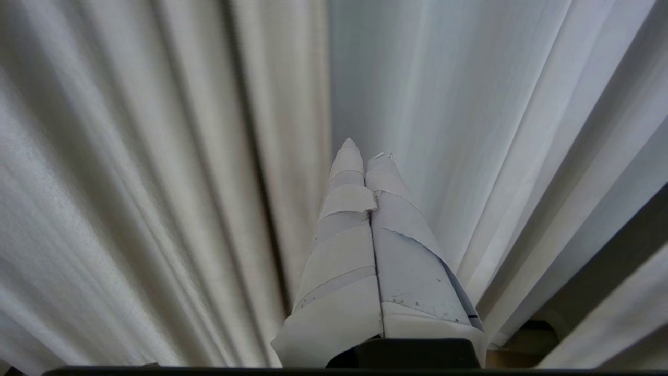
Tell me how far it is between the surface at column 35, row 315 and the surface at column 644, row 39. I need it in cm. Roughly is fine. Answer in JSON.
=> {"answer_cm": 108}
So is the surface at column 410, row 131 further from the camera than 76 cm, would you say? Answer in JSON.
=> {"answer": false}
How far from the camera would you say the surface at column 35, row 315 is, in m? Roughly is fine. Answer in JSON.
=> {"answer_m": 0.66}
